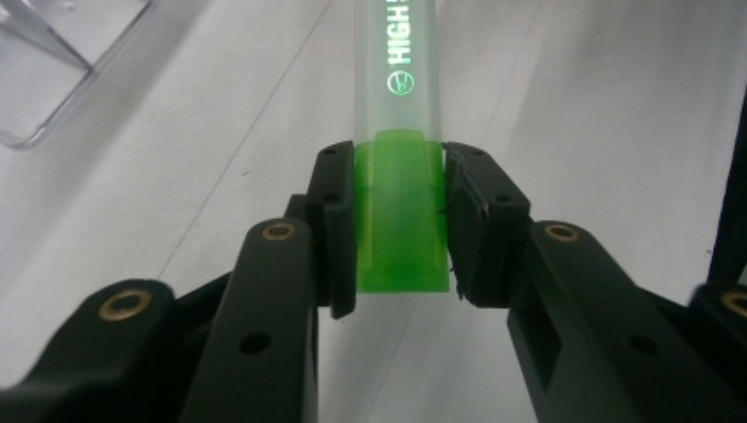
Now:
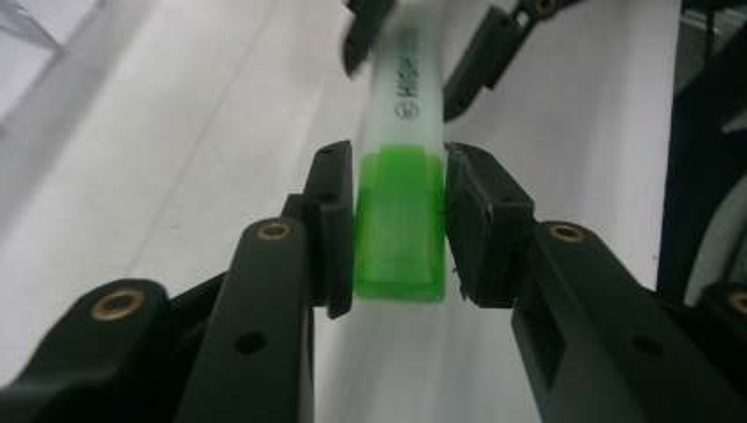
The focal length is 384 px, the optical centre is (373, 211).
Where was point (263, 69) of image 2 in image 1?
[334, 31]
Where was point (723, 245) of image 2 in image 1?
out of view
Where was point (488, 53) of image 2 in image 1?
moved
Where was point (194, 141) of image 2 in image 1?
[265, 94]
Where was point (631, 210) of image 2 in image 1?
[686, 201]
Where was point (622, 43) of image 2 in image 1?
[695, 33]
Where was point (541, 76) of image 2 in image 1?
[606, 60]
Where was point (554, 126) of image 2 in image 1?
[614, 110]
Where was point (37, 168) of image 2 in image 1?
[123, 106]
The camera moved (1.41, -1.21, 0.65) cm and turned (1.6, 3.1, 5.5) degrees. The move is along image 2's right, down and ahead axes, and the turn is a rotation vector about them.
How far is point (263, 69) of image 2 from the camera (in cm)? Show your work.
In image 1: (334, 31)
Lens distortion: small
With the camera's turn undone = (334, 31) rotated by (-1.6, -3.1, -5.5) degrees = (297, 48)
Disparity in x = 297 - 263 = 34 px
Pixels from centre = 297 - 373 = -76 px
Depth = (focal length * move right - pixels from centre * move ahead) / disparity = (384 * 1.41 - (-76) * 0.65) / 34 = (541.44 - (-49.4)) / 34 = 590.84 / 34 = 17.4 cm
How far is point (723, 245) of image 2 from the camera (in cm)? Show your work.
In image 1: out of view, so can't triangulate
Depth: about 16.5 cm
